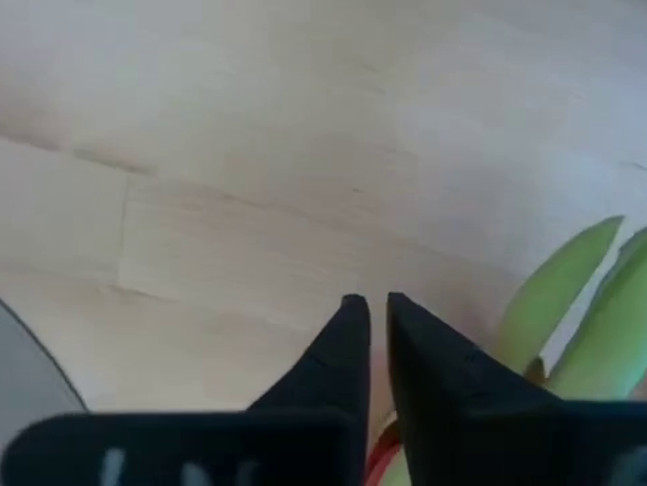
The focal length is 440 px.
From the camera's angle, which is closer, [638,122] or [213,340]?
[638,122]

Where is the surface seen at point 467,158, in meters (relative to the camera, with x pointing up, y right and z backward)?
(0.027, 0.045, -0.137)

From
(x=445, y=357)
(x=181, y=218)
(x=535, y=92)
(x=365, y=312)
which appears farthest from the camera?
(x=181, y=218)

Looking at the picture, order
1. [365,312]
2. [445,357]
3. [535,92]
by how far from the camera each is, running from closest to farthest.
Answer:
[445,357] < [365,312] < [535,92]

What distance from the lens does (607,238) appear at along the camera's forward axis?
14.4 centimetres

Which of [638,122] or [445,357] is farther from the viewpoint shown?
[638,122]

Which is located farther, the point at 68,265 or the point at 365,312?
the point at 68,265

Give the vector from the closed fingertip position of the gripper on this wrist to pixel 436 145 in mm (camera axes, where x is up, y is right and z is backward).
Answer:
(49, 24, -27)

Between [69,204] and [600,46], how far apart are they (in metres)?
0.17

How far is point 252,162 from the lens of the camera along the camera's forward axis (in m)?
0.14

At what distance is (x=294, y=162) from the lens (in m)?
0.14

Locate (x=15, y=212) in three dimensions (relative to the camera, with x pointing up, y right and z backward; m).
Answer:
(0.011, -0.107, -0.151)

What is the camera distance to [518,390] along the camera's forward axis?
0.06 meters

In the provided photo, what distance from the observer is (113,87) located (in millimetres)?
135

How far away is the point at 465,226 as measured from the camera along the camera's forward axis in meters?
0.14

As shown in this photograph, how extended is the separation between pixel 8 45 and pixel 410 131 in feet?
0.41

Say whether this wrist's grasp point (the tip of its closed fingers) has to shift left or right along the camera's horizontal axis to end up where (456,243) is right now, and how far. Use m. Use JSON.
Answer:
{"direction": "right", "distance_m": 0.033}

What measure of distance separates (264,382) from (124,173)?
3.67 inches

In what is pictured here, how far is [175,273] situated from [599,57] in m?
0.15

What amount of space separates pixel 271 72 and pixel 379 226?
0.06m

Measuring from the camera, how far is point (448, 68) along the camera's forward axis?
0.13 metres

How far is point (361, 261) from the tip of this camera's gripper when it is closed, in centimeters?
4.5

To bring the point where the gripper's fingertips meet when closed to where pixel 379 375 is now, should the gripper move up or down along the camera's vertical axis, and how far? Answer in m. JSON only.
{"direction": "down", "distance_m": 0.033}

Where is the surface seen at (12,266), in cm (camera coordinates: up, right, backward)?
(-0.9, -11.3, -15.9)

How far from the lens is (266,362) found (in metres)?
0.17

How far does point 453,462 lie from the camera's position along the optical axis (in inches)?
2.49

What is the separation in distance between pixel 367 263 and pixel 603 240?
0.08 meters
